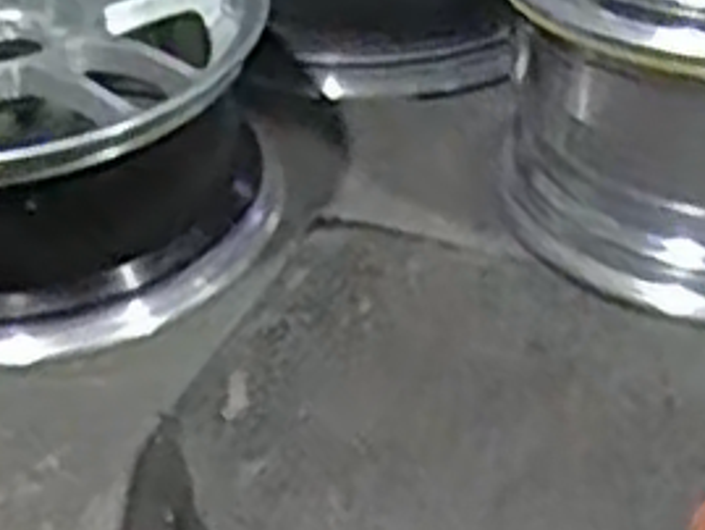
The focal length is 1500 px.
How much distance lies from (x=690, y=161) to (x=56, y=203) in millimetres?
521

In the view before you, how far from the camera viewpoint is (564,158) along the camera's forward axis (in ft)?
4.262

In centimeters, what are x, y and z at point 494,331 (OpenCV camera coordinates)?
(10.8, 5.1, 116.8)

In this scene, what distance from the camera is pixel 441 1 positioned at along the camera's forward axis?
5.240 feet

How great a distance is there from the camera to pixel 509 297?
1.191 m

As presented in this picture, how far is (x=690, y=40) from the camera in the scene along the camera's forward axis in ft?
3.945

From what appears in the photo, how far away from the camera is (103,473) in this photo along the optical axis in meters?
1.106

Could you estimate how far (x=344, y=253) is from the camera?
4.268 ft

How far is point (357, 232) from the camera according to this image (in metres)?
1.317

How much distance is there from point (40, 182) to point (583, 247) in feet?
1.573

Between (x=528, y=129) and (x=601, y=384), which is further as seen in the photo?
(x=528, y=129)

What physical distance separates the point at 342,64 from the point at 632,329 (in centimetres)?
55.4

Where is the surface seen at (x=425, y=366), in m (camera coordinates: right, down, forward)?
(0.056, 0.077, 1.166)

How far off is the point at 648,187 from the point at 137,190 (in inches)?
16.94

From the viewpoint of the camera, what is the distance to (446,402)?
1.138 metres

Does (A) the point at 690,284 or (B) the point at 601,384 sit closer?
(B) the point at 601,384

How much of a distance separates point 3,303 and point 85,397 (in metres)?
0.133

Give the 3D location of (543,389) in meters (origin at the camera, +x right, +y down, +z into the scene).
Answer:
(0.141, 0.091, 1.135)

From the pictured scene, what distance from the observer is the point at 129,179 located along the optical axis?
4.121ft

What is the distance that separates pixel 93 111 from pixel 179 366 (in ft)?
0.947
